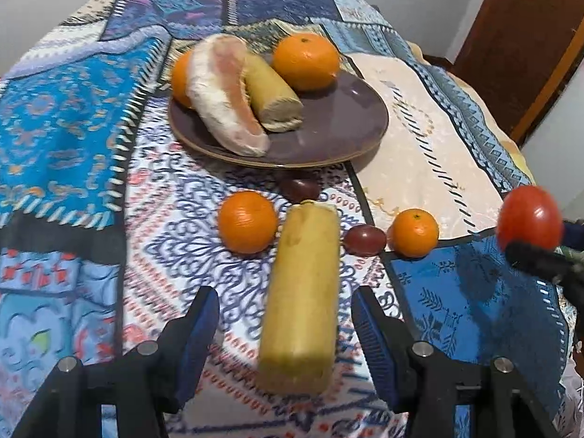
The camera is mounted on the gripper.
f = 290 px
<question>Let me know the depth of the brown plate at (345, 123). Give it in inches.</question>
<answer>~9.7 inches</answer>
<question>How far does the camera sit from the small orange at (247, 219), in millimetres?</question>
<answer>~160 millimetres</answer>
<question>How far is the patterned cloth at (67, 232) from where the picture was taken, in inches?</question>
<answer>~6.2 inches</answer>
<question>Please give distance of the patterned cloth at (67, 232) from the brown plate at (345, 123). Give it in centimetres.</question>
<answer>~23.9 centimetres</answer>
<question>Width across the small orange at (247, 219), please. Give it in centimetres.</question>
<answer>~3.4 centimetres</answer>
